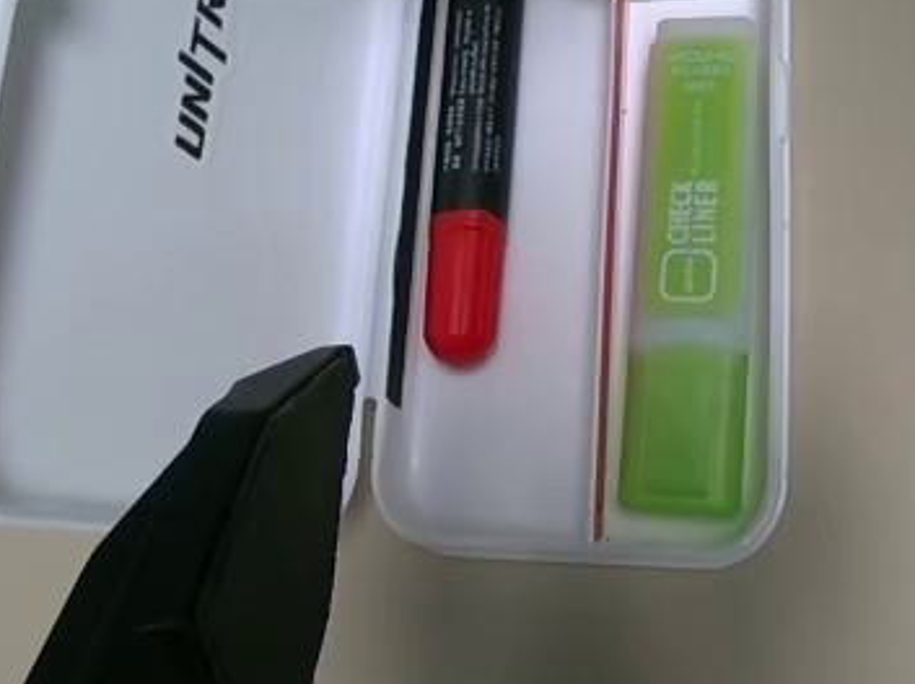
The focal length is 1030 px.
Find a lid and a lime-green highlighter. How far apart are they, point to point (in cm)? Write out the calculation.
Lid: pixel (167, 216), depth: about 19.9 cm
Lime-green highlighter: pixel (698, 301), depth: about 22.3 cm
Offset across the image: about 10.7 cm
Depth offset = 22.3 - 19.9 = 2.4 cm
Distance = sqrt(offset across the image^2 + depth offset^2) = sqrt(10.7^2 + 2.4^2) = 11.0 cm
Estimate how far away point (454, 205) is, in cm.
23.0
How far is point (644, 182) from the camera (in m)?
0.233
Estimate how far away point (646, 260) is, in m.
0.228
